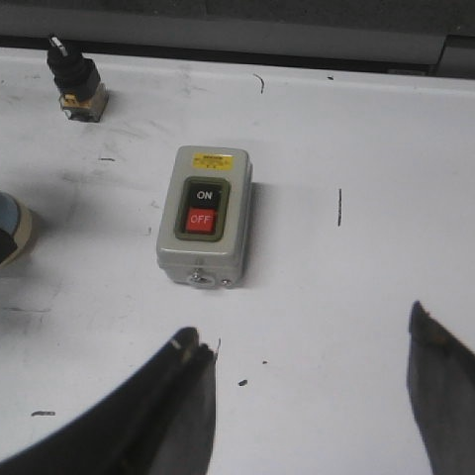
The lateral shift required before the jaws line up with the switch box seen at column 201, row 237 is 7.1 cm to the left.
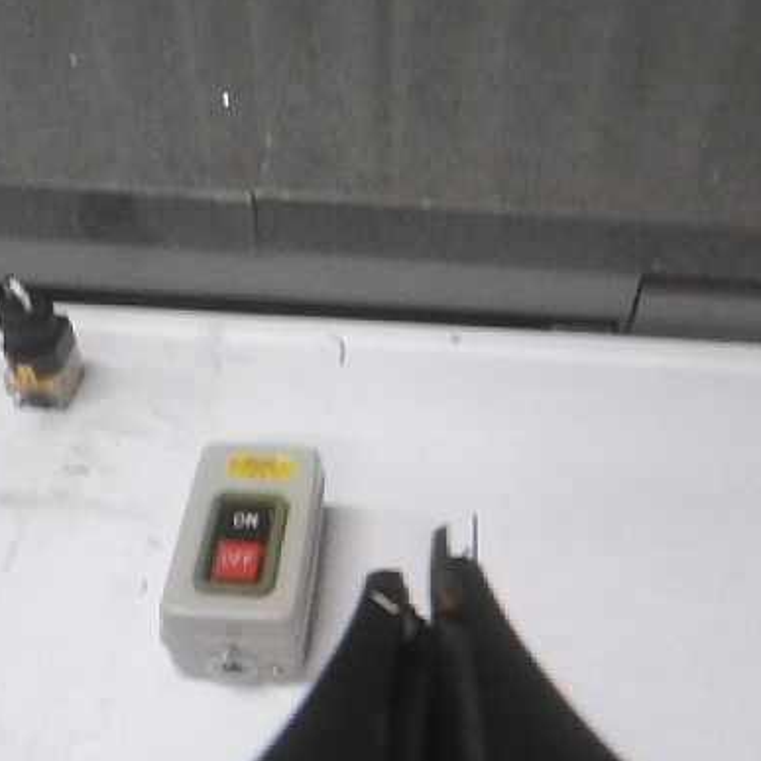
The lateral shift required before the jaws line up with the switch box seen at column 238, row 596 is 7.3 cm to the left.
